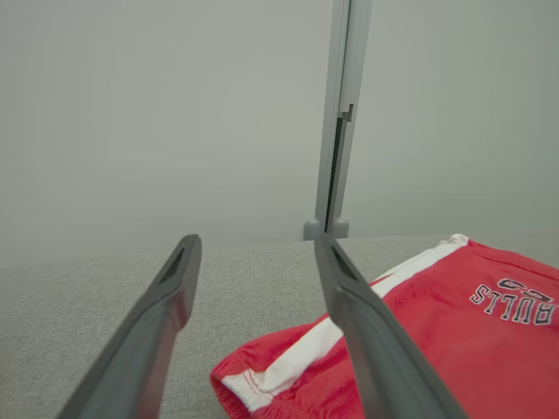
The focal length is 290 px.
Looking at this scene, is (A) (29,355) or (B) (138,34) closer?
(A) (29,355)

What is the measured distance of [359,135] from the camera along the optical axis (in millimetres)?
641

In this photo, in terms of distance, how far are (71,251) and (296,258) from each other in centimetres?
60.2

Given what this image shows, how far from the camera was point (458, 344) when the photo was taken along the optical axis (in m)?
0.189

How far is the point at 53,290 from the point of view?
0.905 ft

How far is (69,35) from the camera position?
48.3 cm

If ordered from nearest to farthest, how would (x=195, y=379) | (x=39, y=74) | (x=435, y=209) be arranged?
(x=195, y=379)
(x=39, y=74)
(x=435, y=209)

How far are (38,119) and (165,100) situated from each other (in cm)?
25.0

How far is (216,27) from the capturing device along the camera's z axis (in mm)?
518

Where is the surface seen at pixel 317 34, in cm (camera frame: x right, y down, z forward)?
(7.0, -32.8, 54.9)

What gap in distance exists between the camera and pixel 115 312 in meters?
0.245

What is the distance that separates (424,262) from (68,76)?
651 millimetres

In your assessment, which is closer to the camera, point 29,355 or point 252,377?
point 252,377

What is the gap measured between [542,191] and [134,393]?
103.0 centimetres

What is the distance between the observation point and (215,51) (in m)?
0.534

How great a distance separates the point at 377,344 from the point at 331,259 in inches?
1.24

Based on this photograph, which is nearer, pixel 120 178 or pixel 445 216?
pixel 120 178

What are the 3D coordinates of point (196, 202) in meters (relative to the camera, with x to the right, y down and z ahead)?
(-0.190, -0.016, 0.649)

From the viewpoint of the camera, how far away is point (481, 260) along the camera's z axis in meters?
0.297

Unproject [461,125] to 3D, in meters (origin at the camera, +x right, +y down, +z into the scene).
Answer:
(0.410, -0.189, 0.662)

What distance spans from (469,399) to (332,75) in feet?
1.875

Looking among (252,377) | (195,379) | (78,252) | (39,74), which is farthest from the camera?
(78,252)

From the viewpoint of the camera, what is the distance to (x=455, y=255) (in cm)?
30.3
